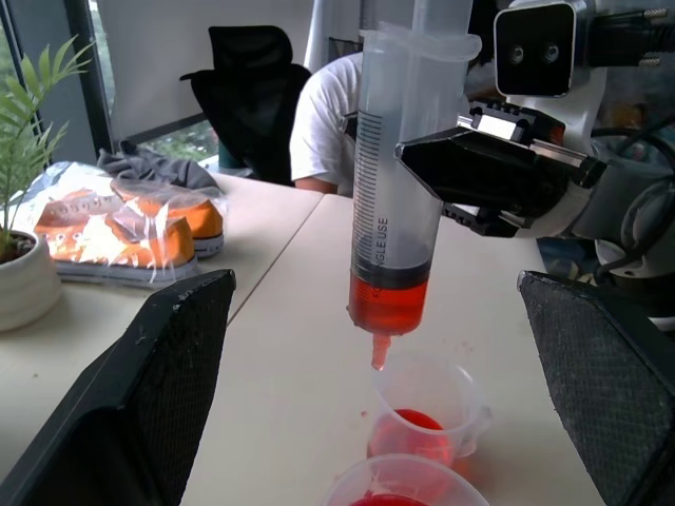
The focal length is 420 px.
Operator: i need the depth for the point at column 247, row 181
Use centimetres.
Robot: It's 79.6 cm away.
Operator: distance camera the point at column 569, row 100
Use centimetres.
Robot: Around 20.6 cm.
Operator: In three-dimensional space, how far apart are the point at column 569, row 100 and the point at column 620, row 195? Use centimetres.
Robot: My estimate is 8.1 cm.
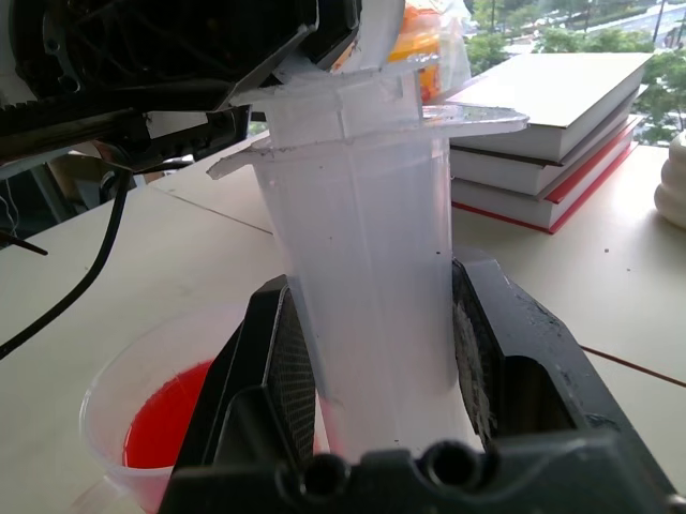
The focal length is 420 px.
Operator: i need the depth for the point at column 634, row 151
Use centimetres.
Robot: It's 53.0 cm away.
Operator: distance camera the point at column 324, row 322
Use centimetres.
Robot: Around 8.5 cm.
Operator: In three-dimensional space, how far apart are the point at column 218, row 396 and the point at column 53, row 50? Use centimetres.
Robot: My estimate is 9.2 cm.
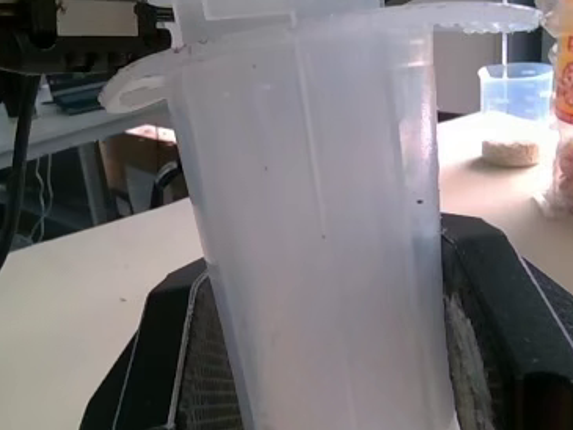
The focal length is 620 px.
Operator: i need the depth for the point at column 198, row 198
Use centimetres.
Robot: It's 8.3 cm away.
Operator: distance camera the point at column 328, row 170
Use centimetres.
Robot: Around 7.6 cm.
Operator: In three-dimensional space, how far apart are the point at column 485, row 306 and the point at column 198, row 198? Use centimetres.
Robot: My estimate is 3.9 cm.
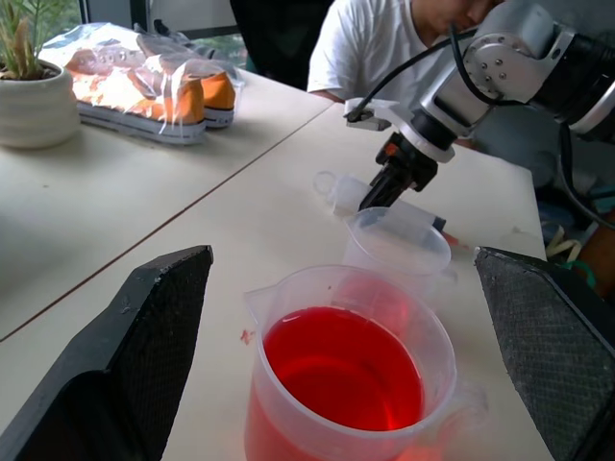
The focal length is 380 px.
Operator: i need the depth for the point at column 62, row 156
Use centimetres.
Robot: It's 40.6 cm away.
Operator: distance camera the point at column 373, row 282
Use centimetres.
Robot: Around 20.7 cm.
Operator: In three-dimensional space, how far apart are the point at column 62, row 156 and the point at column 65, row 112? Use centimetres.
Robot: My estimate is 4.9 cm.
